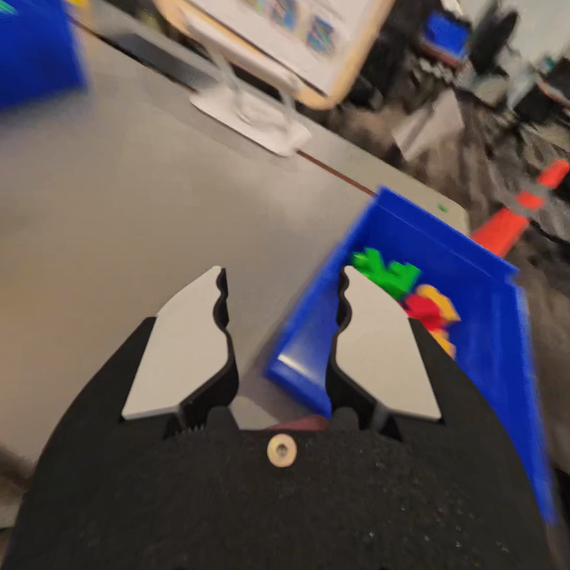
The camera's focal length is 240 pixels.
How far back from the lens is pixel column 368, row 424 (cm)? Looks like 6.7 cm.
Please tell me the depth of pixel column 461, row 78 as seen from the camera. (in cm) I'd estimate 419.4 cm.
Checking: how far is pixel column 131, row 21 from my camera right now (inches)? About 24.2 in.
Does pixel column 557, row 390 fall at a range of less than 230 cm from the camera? yes
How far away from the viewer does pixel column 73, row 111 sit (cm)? 38.5 cm from the camera.
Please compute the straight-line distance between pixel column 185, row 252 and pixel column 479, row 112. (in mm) I get 6480 mm.
